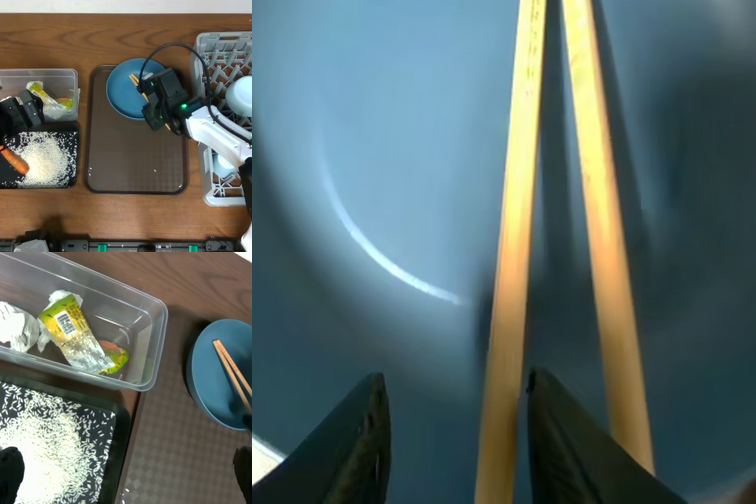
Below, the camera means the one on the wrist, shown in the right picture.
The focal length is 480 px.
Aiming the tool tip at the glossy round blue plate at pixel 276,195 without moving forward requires 5.3 centimeters left and 2.2 centimeters up.
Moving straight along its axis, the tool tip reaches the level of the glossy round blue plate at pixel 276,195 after 6.5 centimeters.
